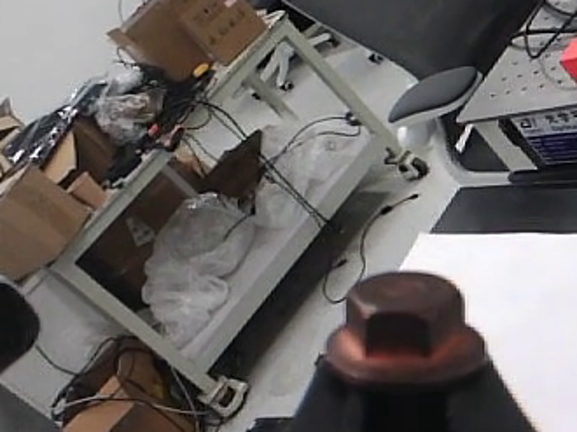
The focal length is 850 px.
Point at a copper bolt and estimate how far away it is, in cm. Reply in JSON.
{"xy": [408, 333], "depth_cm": 10.1}
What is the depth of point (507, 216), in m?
0.833
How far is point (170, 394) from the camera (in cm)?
284.1
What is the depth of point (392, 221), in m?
2.998
